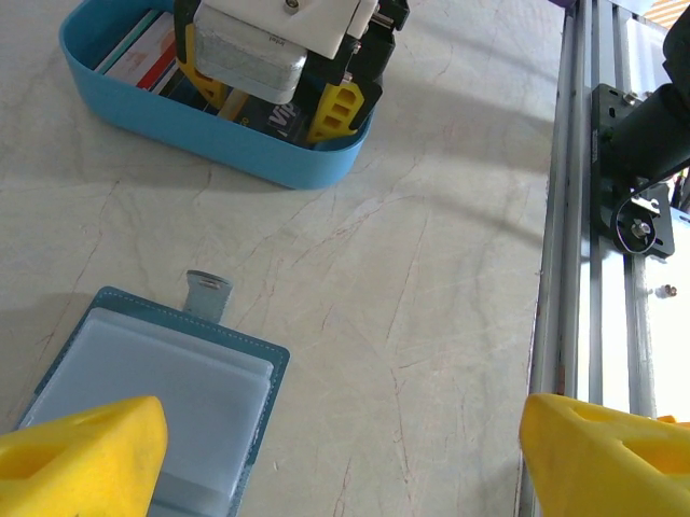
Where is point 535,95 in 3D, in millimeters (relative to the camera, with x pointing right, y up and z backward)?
(193, 162, -412)

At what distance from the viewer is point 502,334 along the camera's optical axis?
272 mm

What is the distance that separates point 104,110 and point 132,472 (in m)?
0.238

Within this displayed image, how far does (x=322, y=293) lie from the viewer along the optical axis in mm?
254

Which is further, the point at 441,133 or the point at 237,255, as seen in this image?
the point at 441,133

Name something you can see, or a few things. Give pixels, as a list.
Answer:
- card holder (162, 399)

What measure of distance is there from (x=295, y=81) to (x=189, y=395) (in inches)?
5.87

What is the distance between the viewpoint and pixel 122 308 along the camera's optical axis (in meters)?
0.213

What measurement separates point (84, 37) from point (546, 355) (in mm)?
356

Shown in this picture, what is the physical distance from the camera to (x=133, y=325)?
20.8 cm

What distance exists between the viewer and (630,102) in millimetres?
431

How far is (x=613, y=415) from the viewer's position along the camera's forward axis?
7.7cm

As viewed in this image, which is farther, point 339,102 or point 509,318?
point 509,318

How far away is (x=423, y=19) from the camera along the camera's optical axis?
424 millimetres

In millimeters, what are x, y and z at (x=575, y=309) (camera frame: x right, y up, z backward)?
(168, -35, -298)

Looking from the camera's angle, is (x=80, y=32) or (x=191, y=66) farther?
(x=80, y=32)

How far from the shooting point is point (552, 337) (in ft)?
0.929
